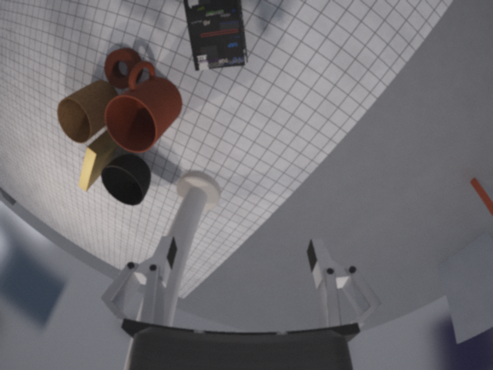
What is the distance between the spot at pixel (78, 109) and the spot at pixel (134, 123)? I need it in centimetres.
13.5 centimetres
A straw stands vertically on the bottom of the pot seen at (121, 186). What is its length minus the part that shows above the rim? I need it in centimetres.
5.4 centimetres
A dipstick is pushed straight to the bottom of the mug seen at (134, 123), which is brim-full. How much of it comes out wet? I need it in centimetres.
8.4 centimetres
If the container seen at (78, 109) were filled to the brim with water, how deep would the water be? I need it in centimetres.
8.3 centimetres
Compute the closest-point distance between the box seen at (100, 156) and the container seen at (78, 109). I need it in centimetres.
0.7 centimetres
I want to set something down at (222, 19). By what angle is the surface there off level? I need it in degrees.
0°
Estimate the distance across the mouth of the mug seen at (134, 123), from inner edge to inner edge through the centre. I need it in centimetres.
8.4 centimetres
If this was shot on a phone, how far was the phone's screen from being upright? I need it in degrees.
49°
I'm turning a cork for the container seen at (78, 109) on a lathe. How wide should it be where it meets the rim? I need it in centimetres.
8.2 centimetres
